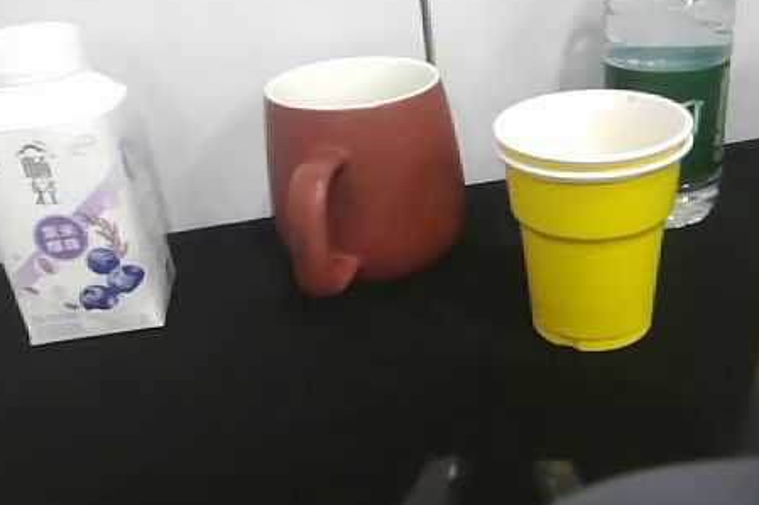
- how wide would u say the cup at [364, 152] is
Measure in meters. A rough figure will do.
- About 0.08 metres.
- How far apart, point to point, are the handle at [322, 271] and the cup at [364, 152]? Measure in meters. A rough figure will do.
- About 0.05 metres.
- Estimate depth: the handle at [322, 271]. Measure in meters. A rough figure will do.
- About 0.33 metres.
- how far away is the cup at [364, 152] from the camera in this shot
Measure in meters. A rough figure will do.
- About 0.34 metres.
